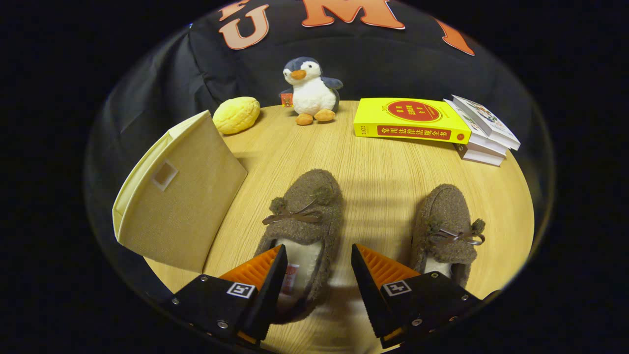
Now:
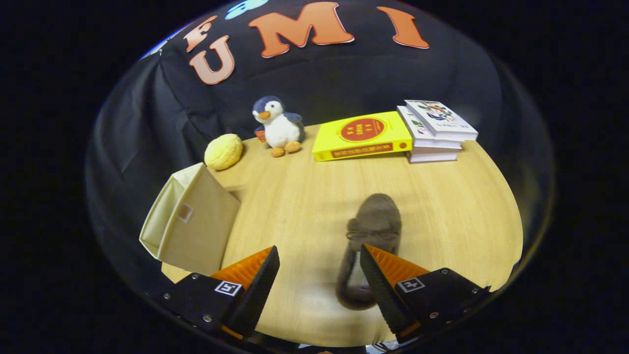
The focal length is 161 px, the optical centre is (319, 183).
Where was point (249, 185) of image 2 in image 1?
[263, 153]
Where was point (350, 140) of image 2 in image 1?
[402, 118]
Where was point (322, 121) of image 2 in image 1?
[361, 97]
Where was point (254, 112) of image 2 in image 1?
[286, 70]
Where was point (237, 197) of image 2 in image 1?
[244, 165]
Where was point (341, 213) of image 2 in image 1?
[389, 201]
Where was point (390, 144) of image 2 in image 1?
[448, 132]
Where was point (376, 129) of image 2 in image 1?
[430, 113]
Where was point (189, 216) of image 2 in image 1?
[170, 181]
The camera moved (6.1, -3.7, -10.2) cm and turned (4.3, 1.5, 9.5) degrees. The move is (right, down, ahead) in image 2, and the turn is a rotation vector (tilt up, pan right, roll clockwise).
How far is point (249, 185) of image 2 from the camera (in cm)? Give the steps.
In image 1: (263, 153)
Lens distortion: too large to triangulate
Estimated depth ≈ 46.4 cm
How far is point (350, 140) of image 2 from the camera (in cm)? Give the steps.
In image 1: (402, 118)
Lens distortion: too large to triangulate
Estimated depth ≈ 40.5 cm
